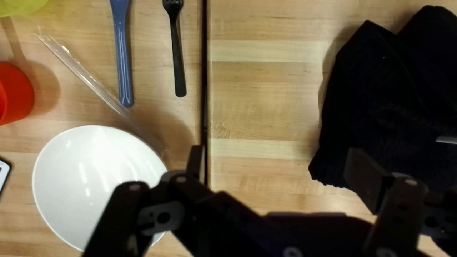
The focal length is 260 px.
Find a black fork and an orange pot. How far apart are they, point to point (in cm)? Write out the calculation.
Black fork: at (180, 81), depth ≈ 34.8 cm
Orange pot: at (16, 89), depth ≈ 33.8 cm
Gap in the image plane ≈ 20.9 cm
Depth gap = 34.8 - 33.8 = 1.0 cm
Straight-line distance = √(gap in the image plane² + depth gap²) = √(20.9² + 1.0²) = 20.9 cm
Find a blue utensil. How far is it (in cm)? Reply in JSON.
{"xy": [126, 81], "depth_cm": 34.6}
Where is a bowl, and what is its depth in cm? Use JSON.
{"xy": [95, 157], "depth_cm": 35.8}
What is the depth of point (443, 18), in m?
0.28
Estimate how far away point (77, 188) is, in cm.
35.6
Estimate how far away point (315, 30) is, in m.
0.32
